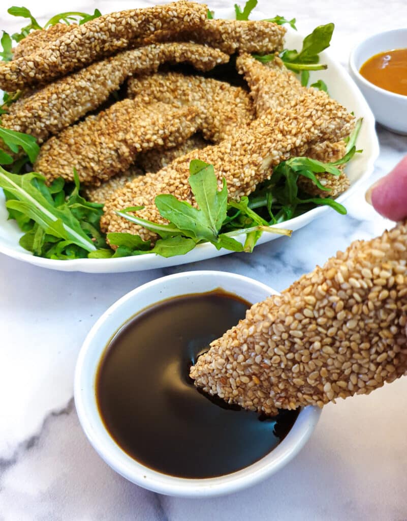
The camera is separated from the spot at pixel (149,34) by 12.7 inches.
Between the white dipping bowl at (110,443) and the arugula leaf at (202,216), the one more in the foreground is the white dipping bowl.
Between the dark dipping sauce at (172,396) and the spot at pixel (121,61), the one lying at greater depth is the spot at pixel (121,61).
